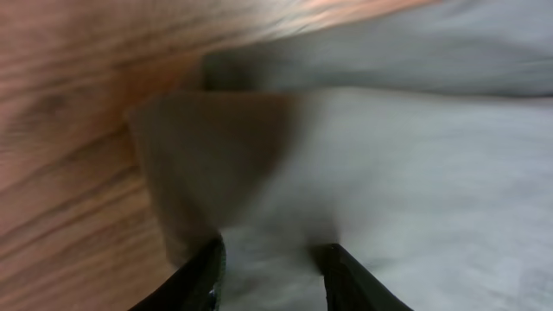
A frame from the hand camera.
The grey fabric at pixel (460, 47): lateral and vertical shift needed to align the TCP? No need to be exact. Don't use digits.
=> seven centimetres right, then six centimetres up
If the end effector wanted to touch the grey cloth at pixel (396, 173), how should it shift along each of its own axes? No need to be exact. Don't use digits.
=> five centimetres right, then one centimetre up, then four centimetres forward
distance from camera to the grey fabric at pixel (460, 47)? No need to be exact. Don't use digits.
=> eleven centimetres
